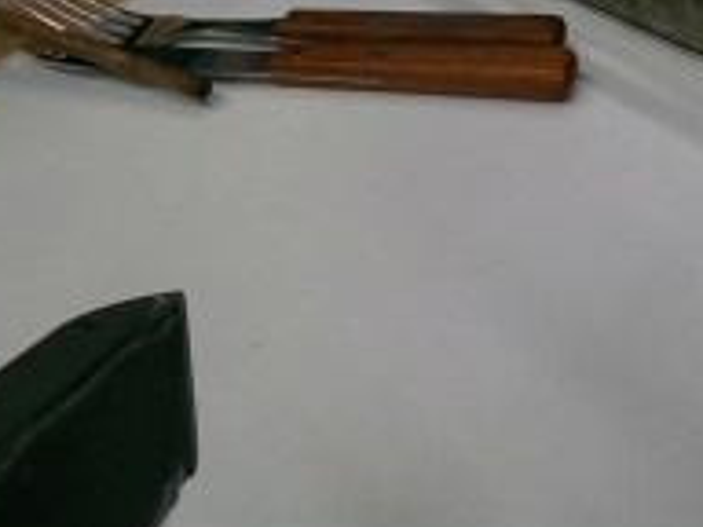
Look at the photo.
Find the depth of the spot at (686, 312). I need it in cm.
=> 17 centimetres.
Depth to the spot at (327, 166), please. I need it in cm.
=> 23 centimetres.
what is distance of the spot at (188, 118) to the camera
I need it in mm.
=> 265 millimetres.
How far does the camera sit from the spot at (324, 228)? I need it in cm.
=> 22 centimetres.
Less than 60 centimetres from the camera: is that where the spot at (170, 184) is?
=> Yep.
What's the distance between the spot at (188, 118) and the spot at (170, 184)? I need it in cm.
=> 3 centimetres.
